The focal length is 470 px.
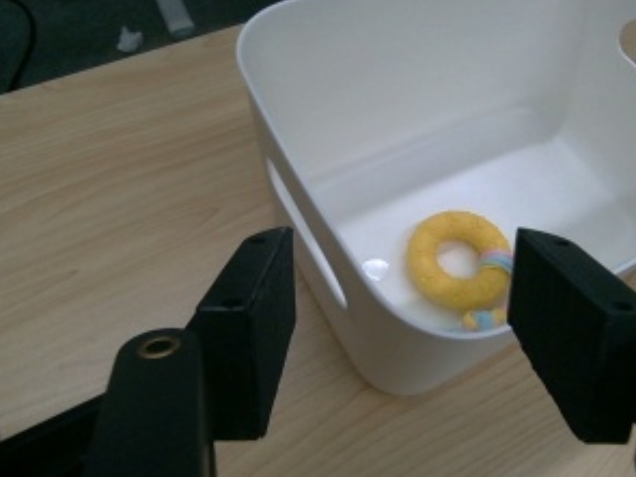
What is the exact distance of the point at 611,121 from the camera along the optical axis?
324 mm

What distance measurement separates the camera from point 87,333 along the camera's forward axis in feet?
0.989

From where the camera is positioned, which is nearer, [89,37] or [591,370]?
[591,370]

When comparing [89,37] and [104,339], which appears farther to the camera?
[89,37]

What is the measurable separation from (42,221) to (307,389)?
0.714 feet

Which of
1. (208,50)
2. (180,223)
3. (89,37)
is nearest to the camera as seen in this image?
(180,223)

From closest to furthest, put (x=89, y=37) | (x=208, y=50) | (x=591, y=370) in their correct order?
(x=591, y=370) → (x=208, y=50) → (x=89, y=37)

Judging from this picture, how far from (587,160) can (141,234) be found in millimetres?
340

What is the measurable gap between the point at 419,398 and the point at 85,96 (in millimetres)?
348

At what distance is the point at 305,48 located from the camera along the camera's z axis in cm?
25.4

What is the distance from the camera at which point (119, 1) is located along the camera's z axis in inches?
54.82

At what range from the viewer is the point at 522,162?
0.360m

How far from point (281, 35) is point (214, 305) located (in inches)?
7.75

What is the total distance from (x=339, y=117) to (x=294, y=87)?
0.051 meters

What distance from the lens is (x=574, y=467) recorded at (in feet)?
0.862

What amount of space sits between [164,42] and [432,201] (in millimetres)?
1206

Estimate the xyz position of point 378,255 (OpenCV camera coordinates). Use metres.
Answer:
(0.042, 0.012, 0.323)

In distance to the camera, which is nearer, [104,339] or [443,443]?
[443,443]

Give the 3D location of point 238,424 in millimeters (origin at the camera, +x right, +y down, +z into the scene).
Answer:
(-13, 31, 80)

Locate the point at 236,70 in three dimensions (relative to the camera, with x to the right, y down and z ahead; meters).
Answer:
(-0.070, -0.146, 0.412)

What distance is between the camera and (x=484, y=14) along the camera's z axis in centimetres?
29.6

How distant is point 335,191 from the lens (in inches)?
13.45

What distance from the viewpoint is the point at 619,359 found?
0.227 ft
